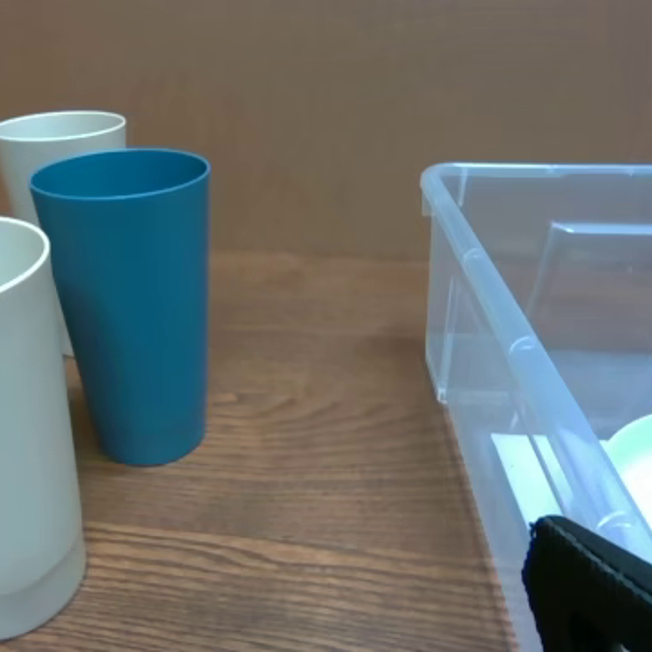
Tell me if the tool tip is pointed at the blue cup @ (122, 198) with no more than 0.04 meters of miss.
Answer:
no
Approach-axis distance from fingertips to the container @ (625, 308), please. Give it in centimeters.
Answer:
~31.2 centimeters
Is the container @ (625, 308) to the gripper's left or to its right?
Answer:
right
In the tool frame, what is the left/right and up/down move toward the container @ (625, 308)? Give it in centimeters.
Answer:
right 27.3 centimeters and down 9.9 centimeters
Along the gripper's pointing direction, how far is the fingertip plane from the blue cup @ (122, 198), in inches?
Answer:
~7.2 inches
